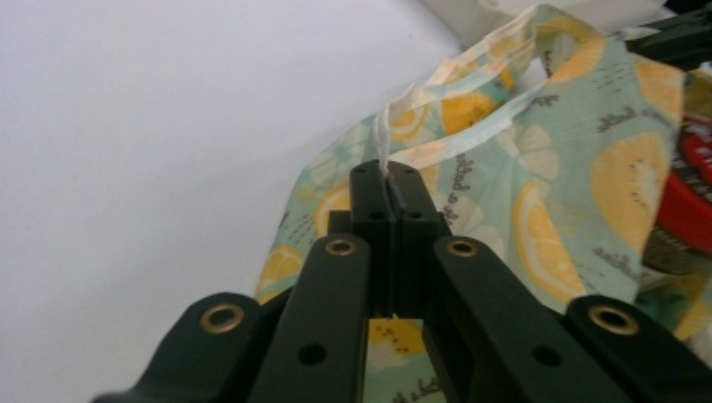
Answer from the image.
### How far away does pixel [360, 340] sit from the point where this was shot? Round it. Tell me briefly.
5 cm, roughly.

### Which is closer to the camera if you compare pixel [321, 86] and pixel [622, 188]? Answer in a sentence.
The closer one is pixel [622, 188].

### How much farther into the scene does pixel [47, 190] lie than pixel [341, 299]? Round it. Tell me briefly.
Roughly 10 cm farther from the camera.

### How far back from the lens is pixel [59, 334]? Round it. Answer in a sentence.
It's 14 cm away.

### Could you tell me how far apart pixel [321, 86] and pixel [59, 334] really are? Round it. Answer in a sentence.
My estimate is 19 cm.

